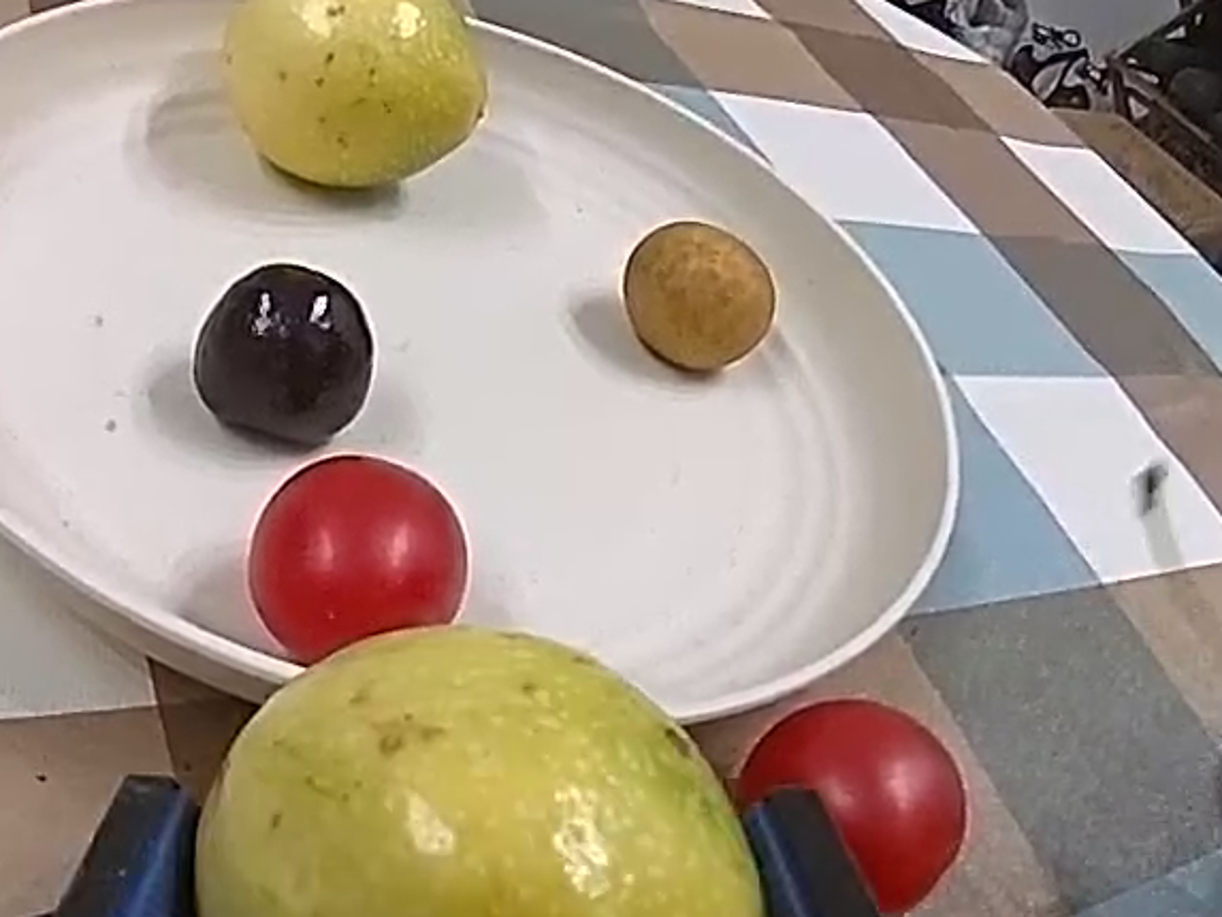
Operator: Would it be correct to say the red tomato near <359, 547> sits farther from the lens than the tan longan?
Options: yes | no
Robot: no
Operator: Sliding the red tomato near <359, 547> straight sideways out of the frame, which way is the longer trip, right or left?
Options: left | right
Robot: right
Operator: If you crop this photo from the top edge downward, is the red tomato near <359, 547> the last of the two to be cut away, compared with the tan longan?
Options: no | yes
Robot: yes
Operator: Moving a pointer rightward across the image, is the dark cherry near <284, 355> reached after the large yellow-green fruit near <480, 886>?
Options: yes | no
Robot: no
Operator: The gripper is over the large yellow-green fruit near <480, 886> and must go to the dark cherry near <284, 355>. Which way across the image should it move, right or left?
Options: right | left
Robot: left
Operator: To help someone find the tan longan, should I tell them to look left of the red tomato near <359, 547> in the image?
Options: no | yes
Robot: no
